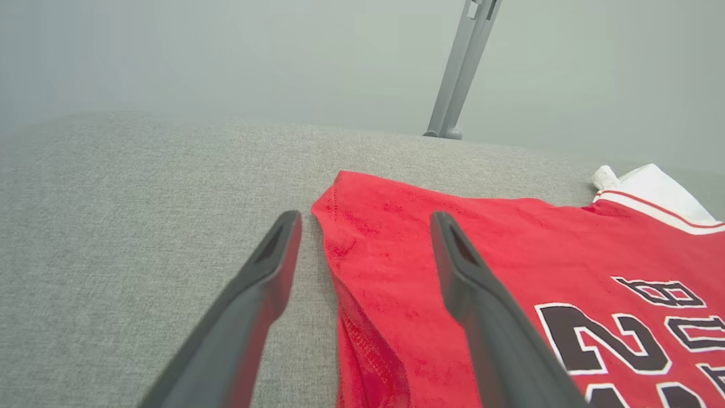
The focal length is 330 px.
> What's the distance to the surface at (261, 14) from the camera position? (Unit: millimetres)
About 557 mm
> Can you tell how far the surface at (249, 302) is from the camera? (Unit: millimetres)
About 72 mm
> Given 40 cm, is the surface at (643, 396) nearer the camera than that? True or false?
True
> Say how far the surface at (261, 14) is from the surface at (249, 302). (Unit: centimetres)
About 61.5 cm
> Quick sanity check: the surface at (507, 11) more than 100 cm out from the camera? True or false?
False
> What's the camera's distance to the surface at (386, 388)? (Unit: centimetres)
About 15.5 cm
